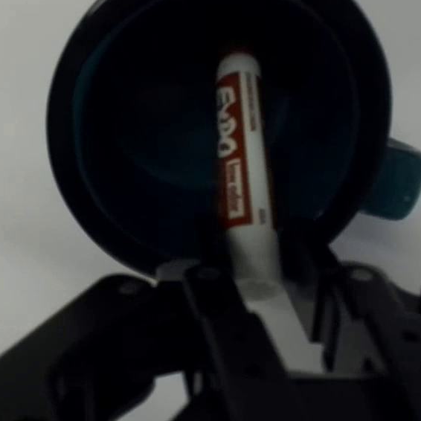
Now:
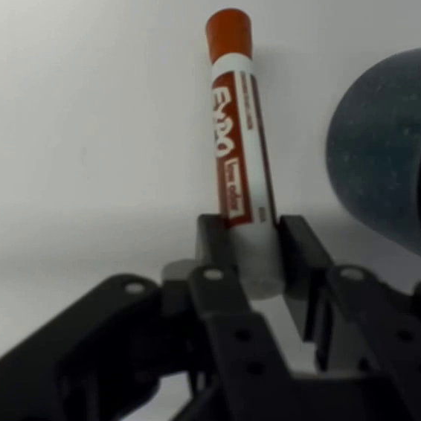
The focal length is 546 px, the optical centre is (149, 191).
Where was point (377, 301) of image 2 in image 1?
on the gripper
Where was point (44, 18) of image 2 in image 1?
out of view
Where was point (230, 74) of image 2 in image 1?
moved
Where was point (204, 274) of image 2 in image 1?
on the gripper
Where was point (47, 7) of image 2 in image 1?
out of view
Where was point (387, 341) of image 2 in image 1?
on the gripper
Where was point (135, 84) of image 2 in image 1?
out of view
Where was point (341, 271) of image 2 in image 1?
on the gripper
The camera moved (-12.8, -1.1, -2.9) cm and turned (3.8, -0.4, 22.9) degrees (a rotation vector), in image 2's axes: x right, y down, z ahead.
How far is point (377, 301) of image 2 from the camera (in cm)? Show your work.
In image 1: it moves with the camera, so can't triangulate
Depth ≈ 11.5 cm
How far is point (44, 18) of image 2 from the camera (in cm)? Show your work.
In image 1: out of view, so can't triangulate
Depth ≈ 25.0 cm
